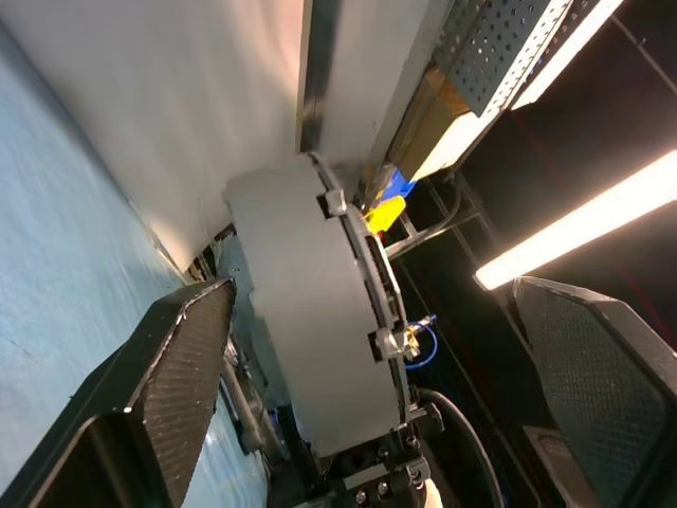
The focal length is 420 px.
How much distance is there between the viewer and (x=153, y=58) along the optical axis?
0.55 meters

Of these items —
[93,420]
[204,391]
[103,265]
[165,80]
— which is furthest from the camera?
[165,80]

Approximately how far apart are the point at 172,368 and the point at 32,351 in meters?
0.22

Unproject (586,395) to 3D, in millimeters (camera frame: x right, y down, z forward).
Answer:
(45, 25, 75)

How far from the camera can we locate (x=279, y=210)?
10.6cm

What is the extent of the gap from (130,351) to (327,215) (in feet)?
0.19

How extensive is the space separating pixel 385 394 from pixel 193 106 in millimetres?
657

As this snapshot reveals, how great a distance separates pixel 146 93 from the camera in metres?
0.59

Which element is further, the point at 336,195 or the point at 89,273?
the point at 89,273

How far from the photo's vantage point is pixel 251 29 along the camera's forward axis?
598mm

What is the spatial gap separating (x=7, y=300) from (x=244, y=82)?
0.54m

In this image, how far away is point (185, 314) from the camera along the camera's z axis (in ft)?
0.24

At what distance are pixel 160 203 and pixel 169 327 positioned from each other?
0.81 m

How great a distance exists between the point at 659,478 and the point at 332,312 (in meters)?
0.07

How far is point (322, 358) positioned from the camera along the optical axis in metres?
0.10

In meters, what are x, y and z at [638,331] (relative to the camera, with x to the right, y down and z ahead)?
(0.050, 0.012, 0.068)

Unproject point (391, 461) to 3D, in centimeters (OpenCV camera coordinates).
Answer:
(2.1, 8.4, 16.9)

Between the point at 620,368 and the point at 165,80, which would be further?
the point at 165,80

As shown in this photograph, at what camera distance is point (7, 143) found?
1.106ft

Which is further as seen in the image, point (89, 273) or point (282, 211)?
point (89, 273)

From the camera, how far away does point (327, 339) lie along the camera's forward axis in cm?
10.2

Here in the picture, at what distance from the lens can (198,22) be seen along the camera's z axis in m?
0.54

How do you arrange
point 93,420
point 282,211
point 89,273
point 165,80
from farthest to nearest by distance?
point 165,80 → point 89,273 → point 282,211 → point 93,420
